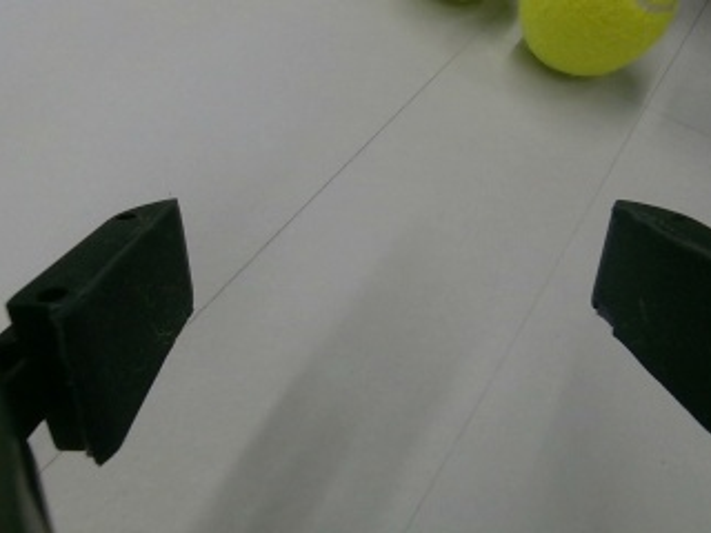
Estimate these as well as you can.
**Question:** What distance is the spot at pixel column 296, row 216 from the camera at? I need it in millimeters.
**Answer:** 184

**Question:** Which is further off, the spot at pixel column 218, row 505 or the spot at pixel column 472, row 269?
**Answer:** spot at pixel column 472, row 269

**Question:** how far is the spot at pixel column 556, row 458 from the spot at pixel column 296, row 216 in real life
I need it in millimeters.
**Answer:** 121

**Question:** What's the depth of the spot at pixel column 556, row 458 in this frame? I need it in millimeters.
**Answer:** 146

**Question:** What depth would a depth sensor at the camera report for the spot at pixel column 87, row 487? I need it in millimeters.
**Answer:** 133

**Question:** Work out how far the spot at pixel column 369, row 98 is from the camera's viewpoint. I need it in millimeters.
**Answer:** 221

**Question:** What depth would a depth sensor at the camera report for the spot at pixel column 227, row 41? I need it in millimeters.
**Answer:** 235

